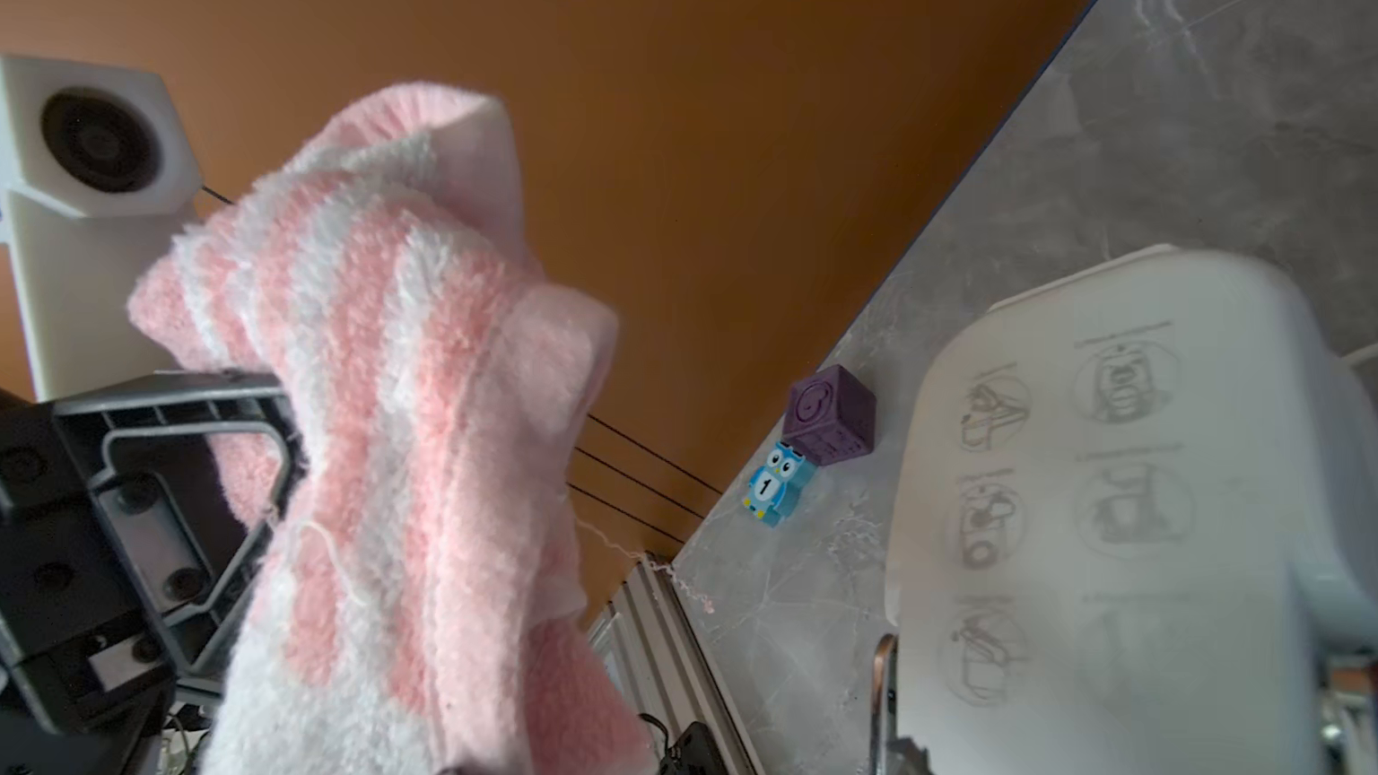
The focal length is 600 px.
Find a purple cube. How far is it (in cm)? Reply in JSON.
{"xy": [829, 413], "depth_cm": 49.7}
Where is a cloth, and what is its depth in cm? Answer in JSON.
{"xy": [410, 664], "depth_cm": 9.4}
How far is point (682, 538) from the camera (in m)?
0.717
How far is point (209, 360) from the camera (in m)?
0.129
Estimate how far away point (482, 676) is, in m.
0.090
